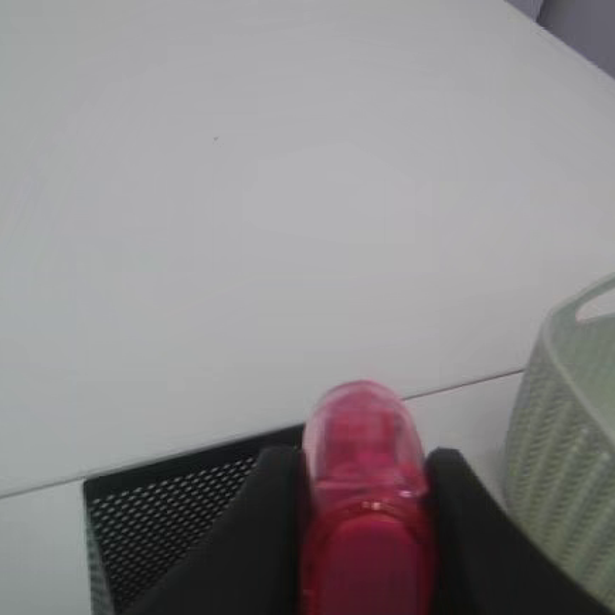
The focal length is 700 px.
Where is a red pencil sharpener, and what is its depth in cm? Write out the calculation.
Location: (369, 539)
Edge pixels: (311, 517), (428, 517)
Span in pixels = 428 - 311 = 117 px
Real span ≈ 1.7 cm
Distance = focal length · real span / span in pixels = 700 · 1.7 / 117 = 10.2 cm
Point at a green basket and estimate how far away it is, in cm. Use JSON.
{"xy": [611, 400], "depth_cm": 35.7}
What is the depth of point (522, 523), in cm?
30.3
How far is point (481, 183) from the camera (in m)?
0.540
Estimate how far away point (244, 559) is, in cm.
8.4
